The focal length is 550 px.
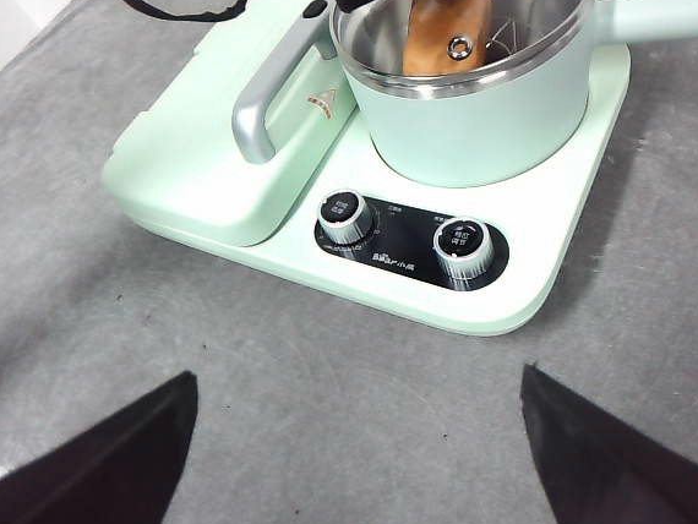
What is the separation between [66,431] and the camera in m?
0.429

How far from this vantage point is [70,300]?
50.6 centimetres

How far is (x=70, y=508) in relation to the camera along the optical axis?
0.258ft

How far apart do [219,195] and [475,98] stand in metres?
0.187

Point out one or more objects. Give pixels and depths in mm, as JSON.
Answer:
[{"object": "potato", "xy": [446, 27], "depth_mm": 326}]

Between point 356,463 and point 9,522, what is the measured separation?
0.964 ft

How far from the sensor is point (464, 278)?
12.75 inches

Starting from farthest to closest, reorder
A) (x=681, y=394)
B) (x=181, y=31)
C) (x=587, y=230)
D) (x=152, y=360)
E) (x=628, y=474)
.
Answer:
1. (x=181, y=31)
2. (x=152, y=360)
3. (x=587, y=230)
4. (x=681, y=394)
5. (x=628, y=474)

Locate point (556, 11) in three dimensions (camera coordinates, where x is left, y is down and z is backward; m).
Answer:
(-0.129, -0.155, -0.340)

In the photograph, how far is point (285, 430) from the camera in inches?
14.63

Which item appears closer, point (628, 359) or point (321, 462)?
point (628, 359)

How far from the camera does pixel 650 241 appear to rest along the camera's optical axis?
14.21 inches

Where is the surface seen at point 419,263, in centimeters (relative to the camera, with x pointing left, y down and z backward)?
(-4.4, 0.1, -34.1)

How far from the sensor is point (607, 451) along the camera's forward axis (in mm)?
86

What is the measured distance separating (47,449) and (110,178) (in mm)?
213

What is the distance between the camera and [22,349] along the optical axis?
19.37 inches

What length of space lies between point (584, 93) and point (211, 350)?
321 mm

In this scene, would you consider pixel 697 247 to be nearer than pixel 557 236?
No
